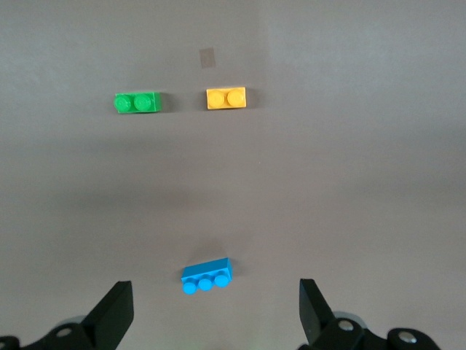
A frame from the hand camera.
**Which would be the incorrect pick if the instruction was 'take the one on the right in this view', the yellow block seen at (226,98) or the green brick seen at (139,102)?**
the green brick

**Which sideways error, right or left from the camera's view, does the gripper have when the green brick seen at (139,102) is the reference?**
right

